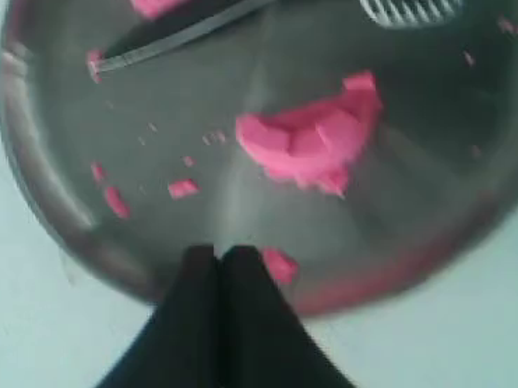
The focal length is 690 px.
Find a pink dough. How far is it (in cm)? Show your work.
Position in the image: (305, 145)
Edges: (263, 165), (374, 125)
Apparent span = √((374 − 263)² + (165 − 125)²) = 118 px
Real span ≈ 4.9 cm
Distance = focal length × real span / apparent span = 690 × 4.9 / 118 = 28.7 cm
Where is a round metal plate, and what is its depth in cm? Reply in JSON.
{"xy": [479, 92], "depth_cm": 27.7}
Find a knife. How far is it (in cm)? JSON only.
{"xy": [236, 2], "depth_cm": 28.8}
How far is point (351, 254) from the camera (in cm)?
27.8
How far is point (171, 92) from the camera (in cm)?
32.0
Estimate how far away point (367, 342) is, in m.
0.28
